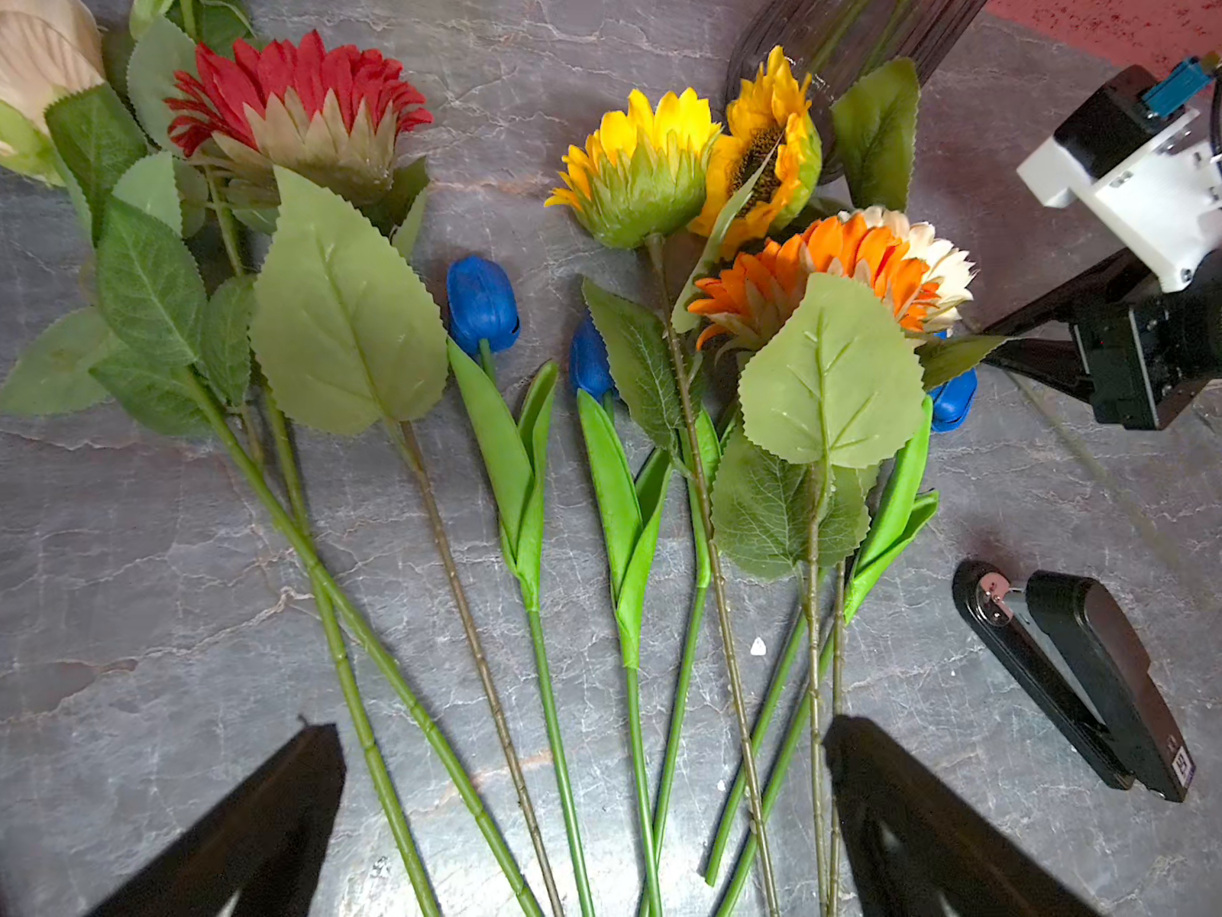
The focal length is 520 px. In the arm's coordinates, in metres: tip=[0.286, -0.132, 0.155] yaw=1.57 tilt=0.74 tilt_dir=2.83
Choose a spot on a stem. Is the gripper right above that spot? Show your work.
Stem: pixel (405, 441)
Where the gripper would land: (498, 650)
Gap right in the picture ≈ -0.046 m
Gap up in the picture ≈ 0.086 m
Picture right, in the arm's axes = (cos(yaw), sin(yaw)) = (cos(1.57), sin(1.57)) = (0.001, 1.000)
Picture up, in the arm's axes = (-sin(yaw), cos(yaw)) = (-1.000, 0.001)
Move = gap right · picture right + gap up · picture up = -0.046 · (0.001, 1.000) + 0.086 · (-1.000, 0.001) = (-0.086, -0.046) m
New position = tip + move = (0.286, -0.132) + (-0.086, -0.046) = (0.200, -0.178) m
Length of the move = √((-0.086)² + (-0.046)²) = 0.098 m
Lined up (within 0.02 m)? 0.098 ≥ 0.02, so no
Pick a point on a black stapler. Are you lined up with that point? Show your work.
Black stapler: pixel (1104, 704)
Where the gripper would land: (498, 650)
Gap right in the picture ≈ 0.319 m
Gap up in the picture ≈ -0.034 m
Picture right, in the arm's axes = (cos(yaw), sin(yaw)) = (cos(1.57), sin(1.57)) = (0.001, 1.000)
Picture up, in the arm's axes = (-sin(yaw), cos(yaw)) = (-1.000, 0.001)
Move = gap right · picture right + gap up · picture up = 0.319 · (0.001, 1.000) + (-0.034) · (-1.000, 0.001) = (0.034, 0.319) m
New position = tip + move = (0.286, -0.132) + (0.034, 0.319) = (0.320, 0.187) m
Length of the move = √(0.034² + 0.319²) = 0.321 m
Lined up (within 0.02 m)? 0.321 ≥ 0.02, so no
